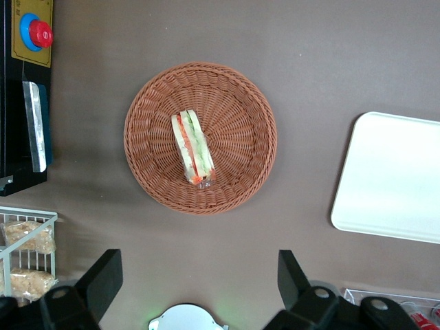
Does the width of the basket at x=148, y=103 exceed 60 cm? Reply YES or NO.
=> NO
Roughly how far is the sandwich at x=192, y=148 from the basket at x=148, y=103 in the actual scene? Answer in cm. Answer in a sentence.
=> The direct distance between the sandwich at x=192, y=148 and the basket at x=148, y=103 works out to 13.2 cm.
